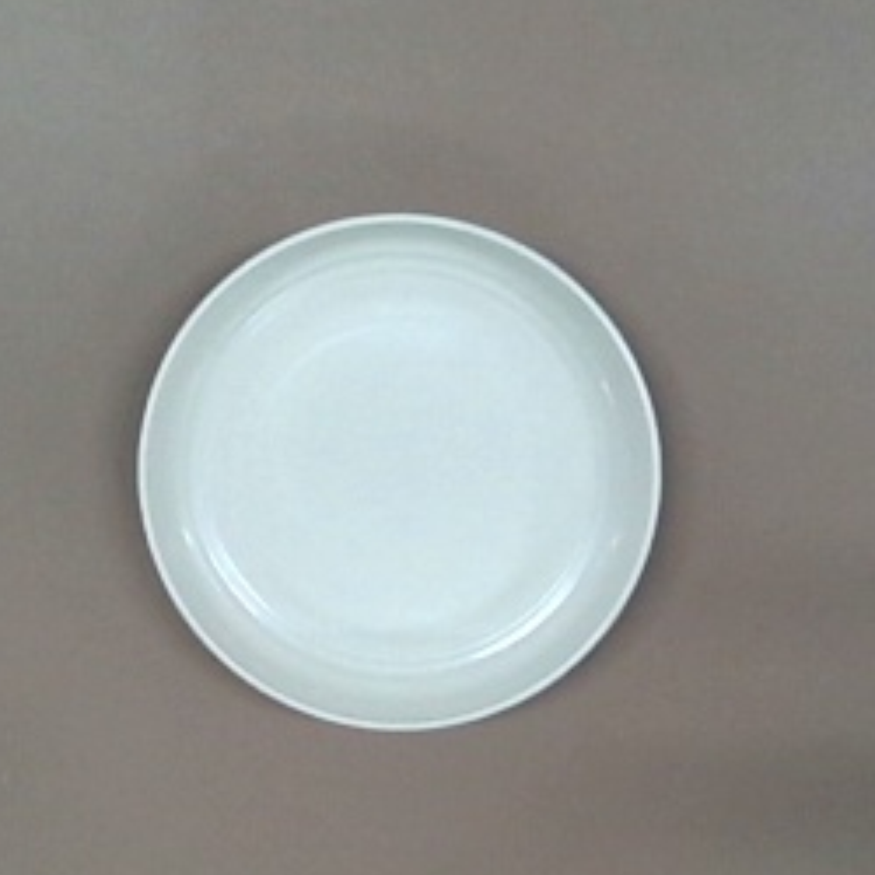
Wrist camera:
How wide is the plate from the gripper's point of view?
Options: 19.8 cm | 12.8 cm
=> 19.8 cm
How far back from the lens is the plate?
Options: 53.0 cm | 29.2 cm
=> 53.0 cm
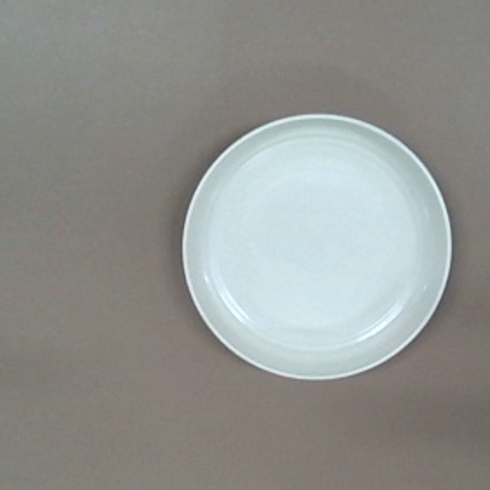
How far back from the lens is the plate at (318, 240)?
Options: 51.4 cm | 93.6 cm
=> 51.4 cm
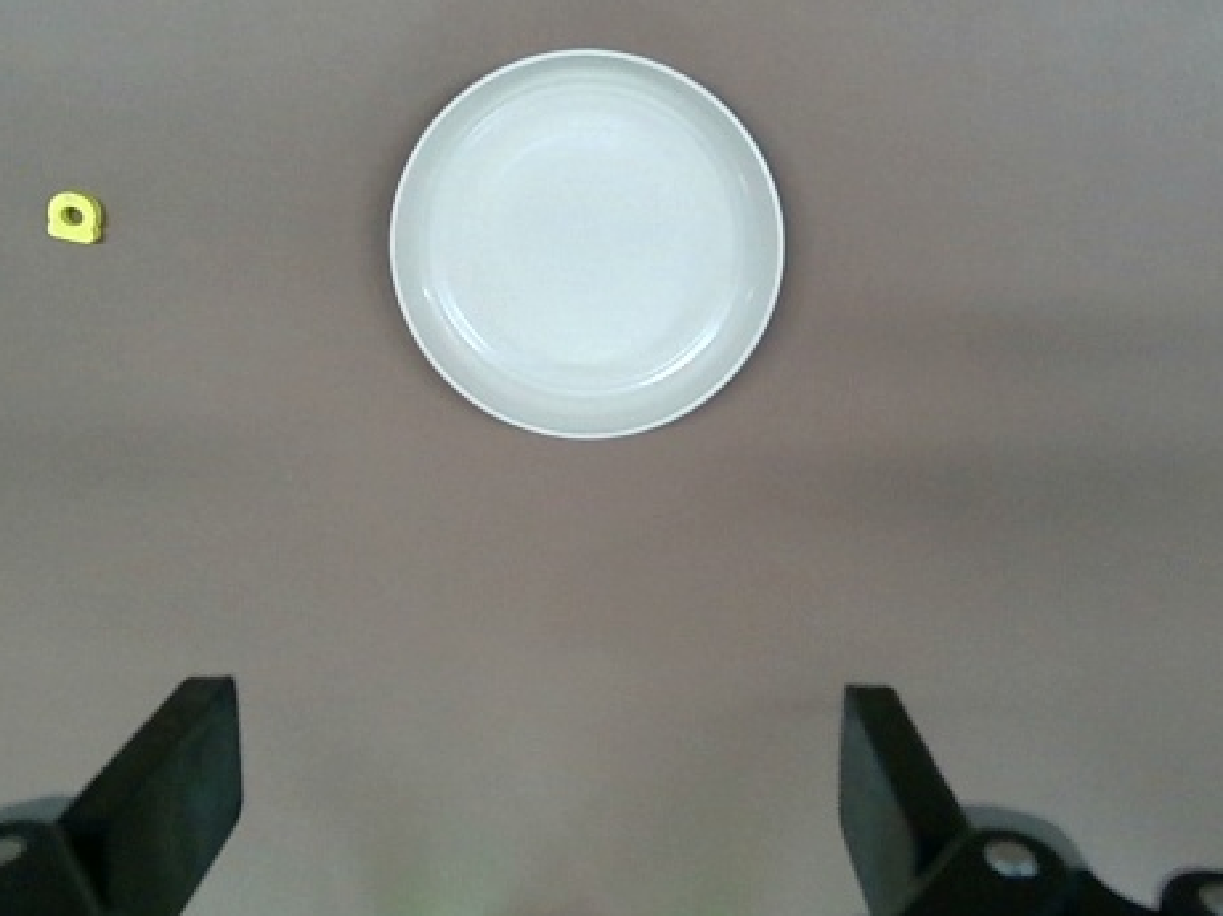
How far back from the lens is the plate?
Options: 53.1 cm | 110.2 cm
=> 53.1 cm
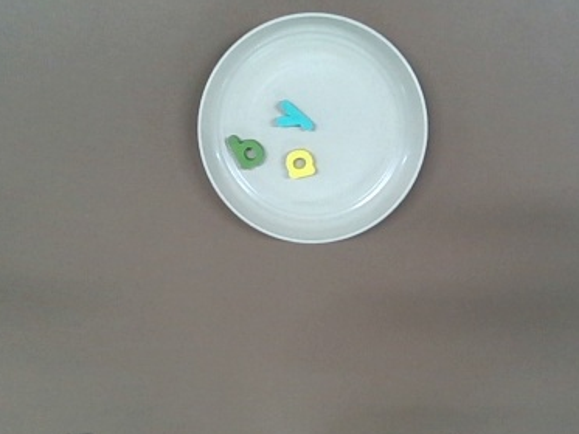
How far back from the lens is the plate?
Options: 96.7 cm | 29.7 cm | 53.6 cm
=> 53.6 cm
